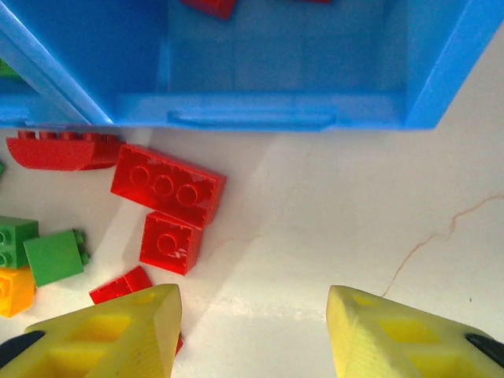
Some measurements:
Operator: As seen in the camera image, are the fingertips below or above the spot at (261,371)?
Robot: Above.
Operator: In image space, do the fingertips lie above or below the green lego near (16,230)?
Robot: Below.
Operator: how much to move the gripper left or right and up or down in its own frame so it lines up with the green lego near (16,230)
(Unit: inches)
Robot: 6.5 in to the left and 2.0 in down.
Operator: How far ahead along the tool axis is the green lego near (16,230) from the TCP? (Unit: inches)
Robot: 4.2 in.
